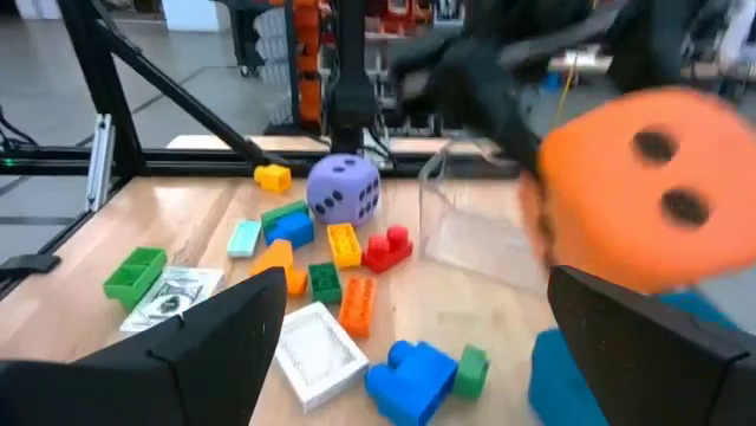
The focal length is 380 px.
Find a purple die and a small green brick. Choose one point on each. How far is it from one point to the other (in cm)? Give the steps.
Purple die: at (345, 178), depth ≈ 50.4 cm
Small green brick: at (474, 362), depth ≈ 32.6 cm
Difference across the image ≈ 21.5 cm
Depth difference = 50.4 - 32.6 = 17.8 cm
Distance = √(difference across the image² + depth difference²) = √(21.5² + 17.8²) = 27.9 cm
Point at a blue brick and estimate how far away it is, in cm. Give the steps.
Pixel: (292, 228)
Edges: (282, 218), (297, 248)
Size in the image = √((297 - 282)² + (248 - 218)²) = 34 px
Actual size ≈ 4.3 cm
Depth = focal length · actual size / size in the image = 380 · 4.3 / 34 = 48.1 cm
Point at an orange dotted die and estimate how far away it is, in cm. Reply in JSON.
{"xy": [646, 165], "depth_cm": 15.3}
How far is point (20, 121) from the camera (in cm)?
267.5
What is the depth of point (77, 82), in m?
3.465
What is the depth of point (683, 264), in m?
0.143
